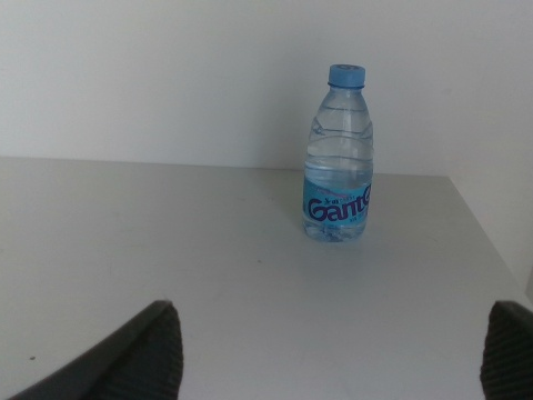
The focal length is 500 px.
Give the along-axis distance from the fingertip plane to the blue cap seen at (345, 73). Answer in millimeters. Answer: 371 millimeters
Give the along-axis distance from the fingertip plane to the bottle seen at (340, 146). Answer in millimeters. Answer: 359 millimeters
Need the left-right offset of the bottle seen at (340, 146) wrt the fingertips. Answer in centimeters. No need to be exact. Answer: 2 centimeters right
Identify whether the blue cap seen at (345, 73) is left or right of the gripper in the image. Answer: right
